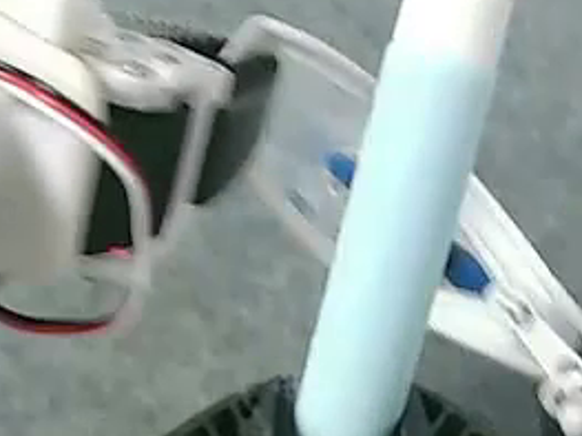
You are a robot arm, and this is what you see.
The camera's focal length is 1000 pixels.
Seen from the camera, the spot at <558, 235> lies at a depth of 19 inches.
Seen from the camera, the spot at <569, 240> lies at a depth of 18 inches.
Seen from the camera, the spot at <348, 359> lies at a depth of 5 inches.
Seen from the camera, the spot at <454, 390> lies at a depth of 16 inches.
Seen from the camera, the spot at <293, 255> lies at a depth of 18 inches.
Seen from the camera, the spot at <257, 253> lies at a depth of 18 inches.
